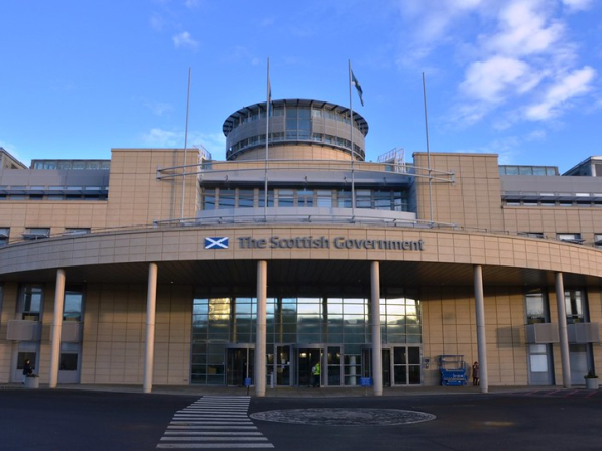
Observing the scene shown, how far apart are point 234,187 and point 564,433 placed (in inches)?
1179

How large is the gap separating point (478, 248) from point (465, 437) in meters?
17.2

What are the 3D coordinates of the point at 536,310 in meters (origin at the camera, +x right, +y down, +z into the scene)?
(16.77, 6.01, 41.98)

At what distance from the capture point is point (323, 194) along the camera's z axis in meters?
43.9

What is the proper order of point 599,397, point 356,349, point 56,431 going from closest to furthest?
point 56,431 → point 599,397 → point 356,349

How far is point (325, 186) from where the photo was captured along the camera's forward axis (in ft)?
144

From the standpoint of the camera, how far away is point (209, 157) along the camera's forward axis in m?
46.3

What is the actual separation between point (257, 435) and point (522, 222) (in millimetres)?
31441

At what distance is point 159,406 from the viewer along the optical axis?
25.2 metres

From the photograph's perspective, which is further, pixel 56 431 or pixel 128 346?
pixel 128 346

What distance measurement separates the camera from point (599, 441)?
1652 centimetres

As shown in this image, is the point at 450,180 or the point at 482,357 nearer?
the point at 482,357

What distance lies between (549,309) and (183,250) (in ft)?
86.5

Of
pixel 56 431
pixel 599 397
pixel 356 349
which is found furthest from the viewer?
pixel 356 349

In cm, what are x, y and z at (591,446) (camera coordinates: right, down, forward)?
(772, 588, 1572)

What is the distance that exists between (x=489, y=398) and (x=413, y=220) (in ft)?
34.3

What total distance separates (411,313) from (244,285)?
1168 centimetres

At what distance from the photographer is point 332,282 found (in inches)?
1569

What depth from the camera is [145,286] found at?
4063 centimetres

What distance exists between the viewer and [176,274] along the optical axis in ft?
120

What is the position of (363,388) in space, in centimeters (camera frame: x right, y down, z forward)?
(381, 996, 3595)

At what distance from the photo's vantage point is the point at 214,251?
3136 cm
